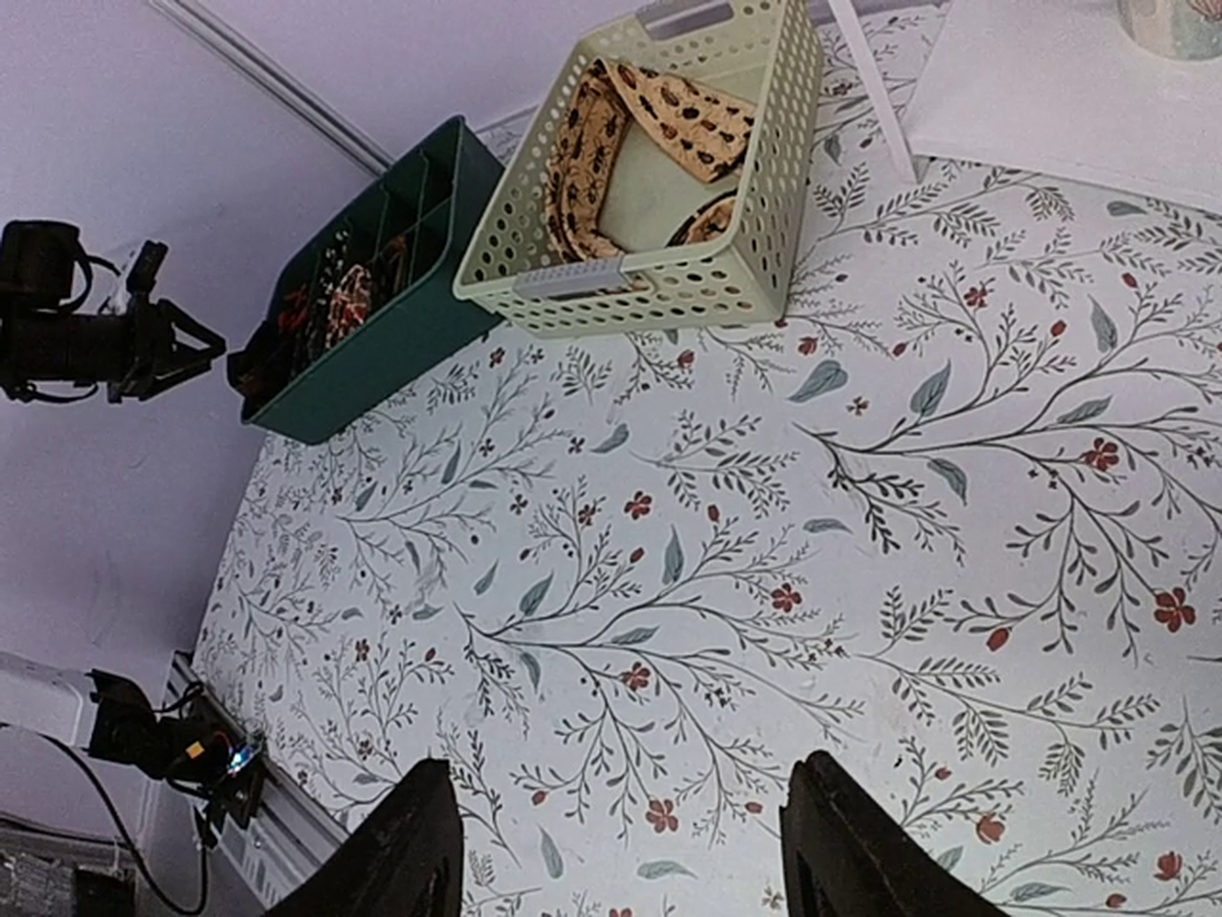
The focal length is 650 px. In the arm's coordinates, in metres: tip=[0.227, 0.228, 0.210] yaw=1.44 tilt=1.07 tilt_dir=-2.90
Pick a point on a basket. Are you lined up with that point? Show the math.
Basket: at (736, 295)
Going straight down, the gripper lands at: (885, 766)
Gap right in the image ~ -0.024 m
Gap up in the image ~ 0.239 m
Image right, in the arm's axes = (cos(yaw), sin(yaw)) = (cos(1.44), sin(1.44)) = (0.130, 0.991)
Image up, in the arm's axes = (-sin(yaw), cos(yaw)) = (-0.991, 0.130)
Move = gap right * image right + gap up * image up = -0.024 * (0.130, 0.991) + 0.239 * (-0.991, 0.130) = (-0.240, 0.007) m
Target = tip + move = (0.227, 0.228) + (-0.240, 0.007) = (-0.013, 0.235) m
Length of the move = sqrt((-0.240)**2 + 0.007**2) = 0.240 m
Lined up (within 0.02 m)? 0.240 >= 0.02, so no
